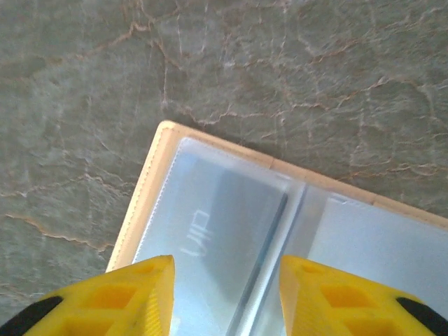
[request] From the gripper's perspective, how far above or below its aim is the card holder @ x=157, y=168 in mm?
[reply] Up: 12 millimeters.
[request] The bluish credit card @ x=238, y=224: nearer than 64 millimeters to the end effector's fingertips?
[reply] Yep.
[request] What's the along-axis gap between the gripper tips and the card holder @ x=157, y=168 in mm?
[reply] 52 millimeters.
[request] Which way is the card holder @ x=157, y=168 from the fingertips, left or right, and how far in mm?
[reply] Left: 34 millimeters.
